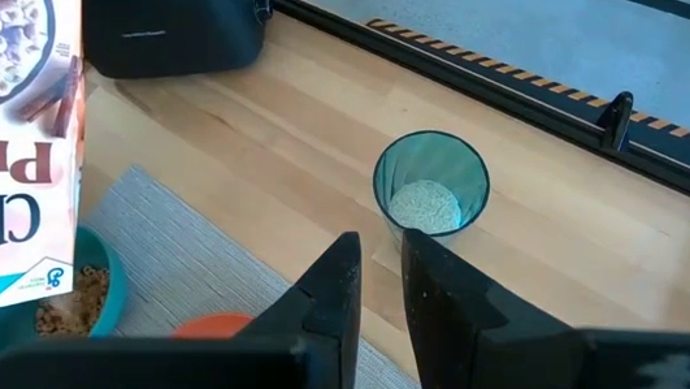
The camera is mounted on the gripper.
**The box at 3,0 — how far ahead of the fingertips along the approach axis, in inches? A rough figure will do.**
About 10 in.

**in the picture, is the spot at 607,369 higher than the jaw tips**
No.

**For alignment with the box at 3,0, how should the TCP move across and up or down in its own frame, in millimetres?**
Left by 268 mm / up by 73 mm.

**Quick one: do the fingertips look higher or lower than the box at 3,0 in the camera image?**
Lower.

